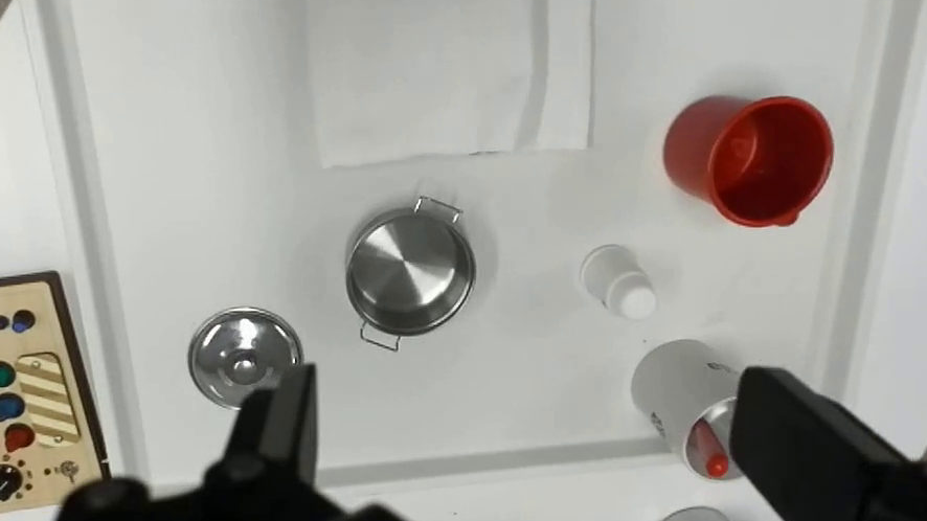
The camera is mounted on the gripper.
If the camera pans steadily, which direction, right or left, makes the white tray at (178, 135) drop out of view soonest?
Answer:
right
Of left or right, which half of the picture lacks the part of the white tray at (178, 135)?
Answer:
right
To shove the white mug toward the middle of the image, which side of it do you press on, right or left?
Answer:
right
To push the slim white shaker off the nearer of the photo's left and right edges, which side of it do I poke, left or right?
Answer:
left
